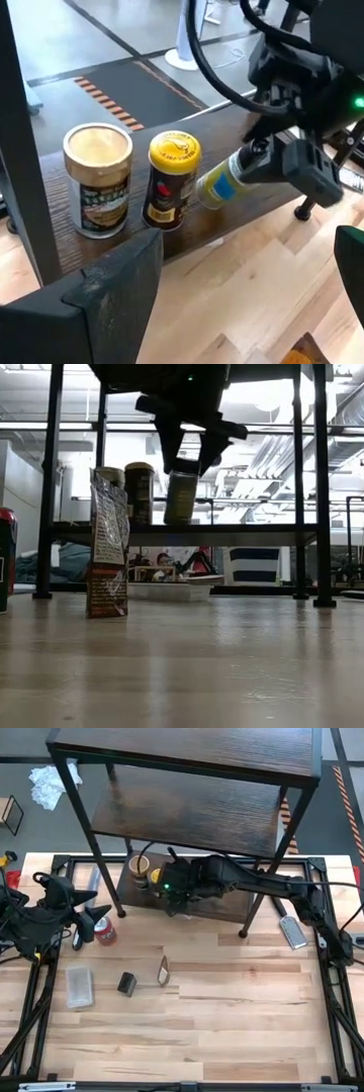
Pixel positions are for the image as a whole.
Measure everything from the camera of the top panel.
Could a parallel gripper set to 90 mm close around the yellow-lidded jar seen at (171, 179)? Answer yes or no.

yes

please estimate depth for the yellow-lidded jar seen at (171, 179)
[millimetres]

317 mm

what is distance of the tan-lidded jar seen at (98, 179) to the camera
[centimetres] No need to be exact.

29 cm

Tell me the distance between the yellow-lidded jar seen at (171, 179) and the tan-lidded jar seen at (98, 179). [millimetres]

67 mm

